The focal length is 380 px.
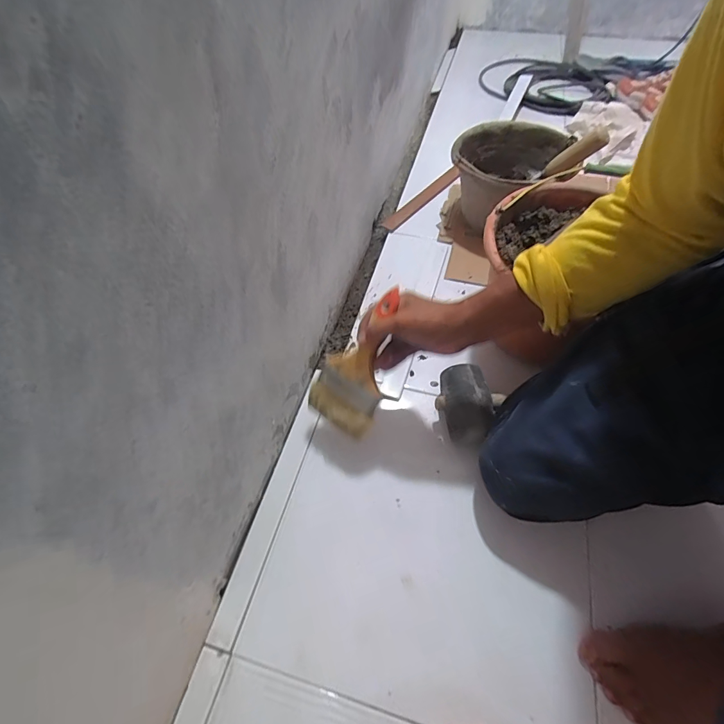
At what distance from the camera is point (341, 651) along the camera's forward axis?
1.465ft

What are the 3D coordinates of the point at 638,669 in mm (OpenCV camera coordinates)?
(292, 325, 401)

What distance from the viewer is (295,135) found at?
42.5 cm

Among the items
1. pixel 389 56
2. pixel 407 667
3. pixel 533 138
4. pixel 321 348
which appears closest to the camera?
pixel 407 667

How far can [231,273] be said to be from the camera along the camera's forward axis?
352mm

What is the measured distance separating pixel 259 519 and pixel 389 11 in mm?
917

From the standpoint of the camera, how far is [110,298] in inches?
9.05

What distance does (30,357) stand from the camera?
7.47 inches

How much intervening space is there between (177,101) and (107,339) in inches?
6.52

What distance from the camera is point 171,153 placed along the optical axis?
255mm

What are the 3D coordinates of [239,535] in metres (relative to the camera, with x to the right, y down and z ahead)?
(-0.159, 0.226, 0.494)

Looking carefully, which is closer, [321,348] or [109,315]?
[109,315]

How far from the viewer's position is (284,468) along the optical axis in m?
0.57

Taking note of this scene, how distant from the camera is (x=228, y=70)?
28.5cm

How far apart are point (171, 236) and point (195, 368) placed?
0.11 meters

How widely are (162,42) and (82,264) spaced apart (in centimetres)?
15.0

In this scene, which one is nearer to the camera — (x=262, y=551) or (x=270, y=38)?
(x=270, y=38)

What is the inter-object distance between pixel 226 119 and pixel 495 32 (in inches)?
77.87

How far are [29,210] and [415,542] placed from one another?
1.677ft

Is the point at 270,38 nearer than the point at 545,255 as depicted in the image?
Yes

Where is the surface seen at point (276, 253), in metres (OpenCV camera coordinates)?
(-0.099, -0.125, 0.439)

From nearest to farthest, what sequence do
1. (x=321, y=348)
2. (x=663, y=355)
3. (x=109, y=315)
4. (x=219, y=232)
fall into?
(x=109, y=315) → (x=219, y=232) → (x=663, y=355) → (x=321, y=348)

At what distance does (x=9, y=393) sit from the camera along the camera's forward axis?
7.22 inches
